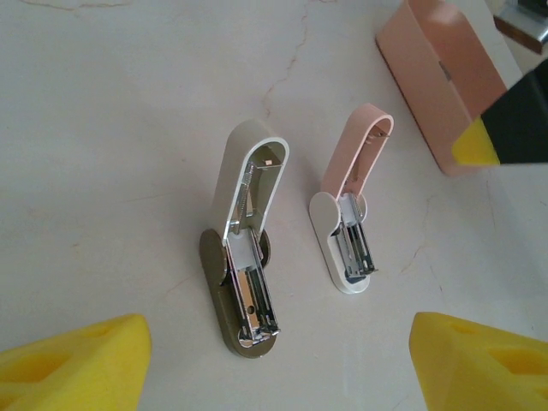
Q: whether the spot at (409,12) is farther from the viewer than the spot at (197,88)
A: yes
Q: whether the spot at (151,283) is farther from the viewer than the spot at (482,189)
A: no
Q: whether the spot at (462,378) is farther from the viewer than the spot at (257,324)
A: no
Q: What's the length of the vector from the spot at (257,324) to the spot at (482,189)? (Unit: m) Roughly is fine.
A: 0.31 metres
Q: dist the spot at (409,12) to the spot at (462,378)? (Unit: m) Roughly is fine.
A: 0.34 metres
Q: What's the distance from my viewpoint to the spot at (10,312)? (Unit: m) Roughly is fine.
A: 0.13 metres
